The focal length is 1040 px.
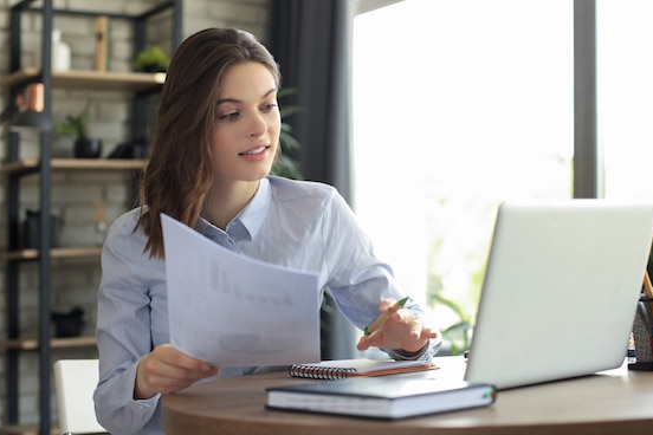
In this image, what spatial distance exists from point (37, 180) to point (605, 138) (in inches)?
94.6

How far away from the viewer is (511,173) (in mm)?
3681

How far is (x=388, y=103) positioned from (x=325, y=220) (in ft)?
8.05

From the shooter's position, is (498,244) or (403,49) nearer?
(498,244)

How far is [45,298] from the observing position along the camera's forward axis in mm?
3977

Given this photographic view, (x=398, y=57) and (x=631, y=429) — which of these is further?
(x=398, y=57)

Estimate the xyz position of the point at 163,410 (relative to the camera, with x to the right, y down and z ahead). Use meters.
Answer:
(-0.20, 0.23, 1.25)

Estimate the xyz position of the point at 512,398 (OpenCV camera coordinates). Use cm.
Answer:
(22, 21, 120)

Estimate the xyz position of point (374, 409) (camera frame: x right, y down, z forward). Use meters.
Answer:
(0.05, 0.19, 1.04)

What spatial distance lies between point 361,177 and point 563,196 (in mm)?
1127

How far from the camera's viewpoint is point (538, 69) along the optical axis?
357 cm

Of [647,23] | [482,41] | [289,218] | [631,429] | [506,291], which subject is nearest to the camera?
[631,429]

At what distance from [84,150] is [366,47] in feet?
4.12

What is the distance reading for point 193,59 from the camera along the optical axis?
1.74 metres

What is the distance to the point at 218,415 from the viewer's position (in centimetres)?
111

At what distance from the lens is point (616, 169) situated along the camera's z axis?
10.7ft

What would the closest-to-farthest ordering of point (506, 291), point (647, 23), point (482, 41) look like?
point (506, 291) < point (647, 23) < point (482, 41)

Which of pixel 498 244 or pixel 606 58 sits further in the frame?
pixel 606 58

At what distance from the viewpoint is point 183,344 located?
129cm

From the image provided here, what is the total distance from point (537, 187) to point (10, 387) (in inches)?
90.5

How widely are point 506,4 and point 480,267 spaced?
0.96m

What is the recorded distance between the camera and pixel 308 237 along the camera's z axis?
185 centimetres

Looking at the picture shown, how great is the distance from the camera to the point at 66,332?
420cm
